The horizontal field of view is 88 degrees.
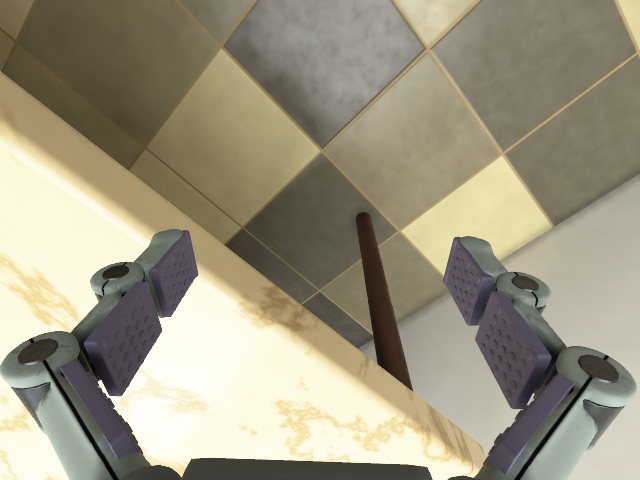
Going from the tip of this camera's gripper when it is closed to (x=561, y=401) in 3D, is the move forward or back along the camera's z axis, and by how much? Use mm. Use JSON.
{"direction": "back", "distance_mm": 68}

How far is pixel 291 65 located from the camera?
88.0 cm

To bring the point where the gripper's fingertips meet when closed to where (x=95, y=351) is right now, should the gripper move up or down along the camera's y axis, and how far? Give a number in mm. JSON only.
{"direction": "down", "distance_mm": 22}

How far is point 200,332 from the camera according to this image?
298 millimetres

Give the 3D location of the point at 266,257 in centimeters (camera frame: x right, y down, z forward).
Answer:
(-19.3, 6.3, 119.4)

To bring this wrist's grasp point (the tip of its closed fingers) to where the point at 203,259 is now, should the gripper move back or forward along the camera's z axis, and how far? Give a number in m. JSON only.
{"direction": "forward", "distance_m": 0.138}

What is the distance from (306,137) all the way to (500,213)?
677 millimetres

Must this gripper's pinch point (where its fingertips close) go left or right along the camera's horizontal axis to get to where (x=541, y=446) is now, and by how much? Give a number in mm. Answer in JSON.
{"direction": "right", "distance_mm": 42}

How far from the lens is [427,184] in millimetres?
1040

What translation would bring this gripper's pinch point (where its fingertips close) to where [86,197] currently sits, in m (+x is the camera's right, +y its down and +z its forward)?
(-0.166, -0.037, 0.095)

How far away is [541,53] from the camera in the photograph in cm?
85.3

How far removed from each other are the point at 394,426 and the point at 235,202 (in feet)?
2.857

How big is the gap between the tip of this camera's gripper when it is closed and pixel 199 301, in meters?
0.179

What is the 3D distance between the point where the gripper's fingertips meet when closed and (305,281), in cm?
111.7

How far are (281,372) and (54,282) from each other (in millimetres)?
211

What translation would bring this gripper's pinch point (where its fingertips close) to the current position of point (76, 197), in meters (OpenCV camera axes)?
(-0.172, -0.036, 0.094)

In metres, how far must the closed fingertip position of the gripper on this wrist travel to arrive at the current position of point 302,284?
1.127

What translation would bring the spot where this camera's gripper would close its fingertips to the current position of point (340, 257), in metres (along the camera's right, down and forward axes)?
(0.073, 0.057, 1.047)

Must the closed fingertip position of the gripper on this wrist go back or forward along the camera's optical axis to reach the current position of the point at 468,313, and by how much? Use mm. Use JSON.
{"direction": "back", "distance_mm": 21}

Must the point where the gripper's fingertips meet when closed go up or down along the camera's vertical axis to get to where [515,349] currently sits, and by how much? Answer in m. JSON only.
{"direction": "down", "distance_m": 0.023}
